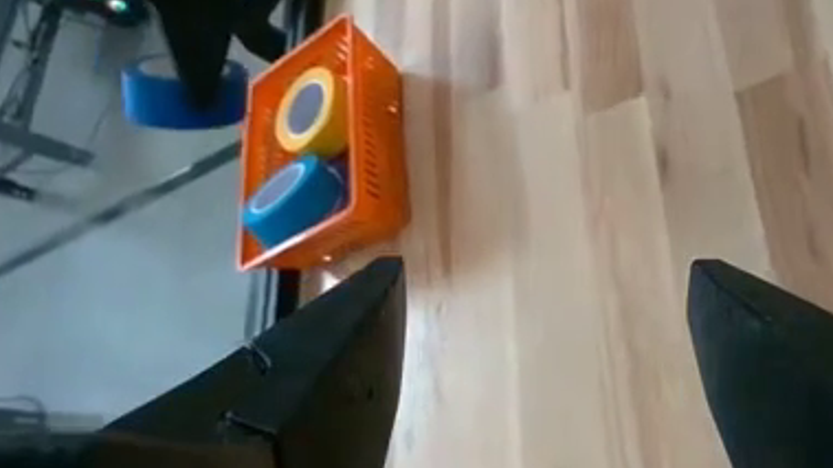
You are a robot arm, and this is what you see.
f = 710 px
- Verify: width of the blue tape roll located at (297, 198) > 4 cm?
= yep
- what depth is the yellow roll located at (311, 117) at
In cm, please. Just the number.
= 48.4
